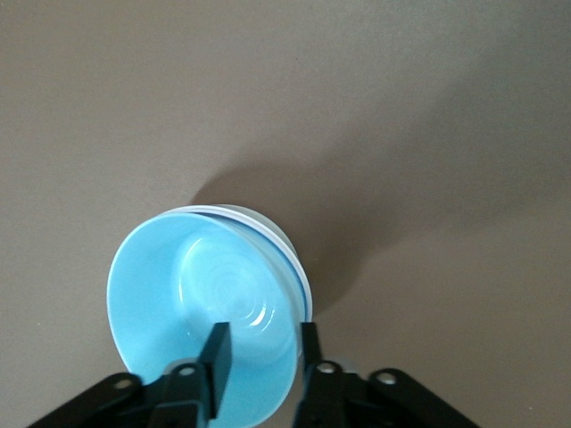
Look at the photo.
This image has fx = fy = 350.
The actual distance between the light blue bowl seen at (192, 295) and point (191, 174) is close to 0.08 meters.
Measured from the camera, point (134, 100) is 0.22 meters away.
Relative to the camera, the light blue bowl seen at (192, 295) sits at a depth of 0.21 meters.
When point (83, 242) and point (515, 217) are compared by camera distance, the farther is point (83, 242).
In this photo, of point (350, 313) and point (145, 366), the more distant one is point (350, 313).
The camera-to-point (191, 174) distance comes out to 0.22 meters.
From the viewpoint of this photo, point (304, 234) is 0.22 meters away.
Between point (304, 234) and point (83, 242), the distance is 0.16 meters.
